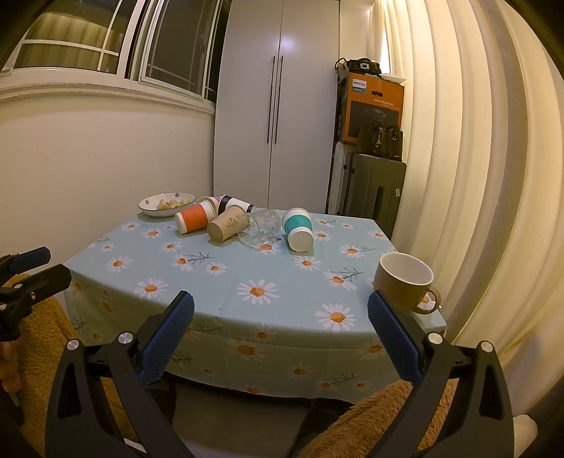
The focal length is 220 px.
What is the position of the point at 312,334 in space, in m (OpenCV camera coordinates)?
(0.045, 0.138, 0.274)

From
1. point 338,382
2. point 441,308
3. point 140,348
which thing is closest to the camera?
point 140,348

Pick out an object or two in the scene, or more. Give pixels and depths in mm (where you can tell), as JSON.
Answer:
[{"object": "brown mug", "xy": [405, 285], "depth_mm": 269}, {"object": "fuzzy tan seat", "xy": [370, 423]}]

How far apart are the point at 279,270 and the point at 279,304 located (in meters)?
0.10

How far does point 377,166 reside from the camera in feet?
3.90

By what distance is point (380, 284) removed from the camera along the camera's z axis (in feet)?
1.01

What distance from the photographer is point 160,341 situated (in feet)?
0.24

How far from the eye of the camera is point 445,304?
2.439 ft

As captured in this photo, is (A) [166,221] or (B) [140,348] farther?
(A) [166,221]

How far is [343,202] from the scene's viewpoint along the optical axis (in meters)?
1.49

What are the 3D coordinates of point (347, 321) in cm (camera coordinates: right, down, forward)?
(10.1, 12.9, 29.1)

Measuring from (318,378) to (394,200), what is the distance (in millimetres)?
1259

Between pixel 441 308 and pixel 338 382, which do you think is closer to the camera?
pixel 338 382

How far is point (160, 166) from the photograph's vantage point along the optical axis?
1.09m

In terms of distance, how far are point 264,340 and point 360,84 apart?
1599 mm

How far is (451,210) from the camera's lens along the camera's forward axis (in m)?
0.77

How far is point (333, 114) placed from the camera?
1538 millimetres

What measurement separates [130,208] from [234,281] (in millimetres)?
860
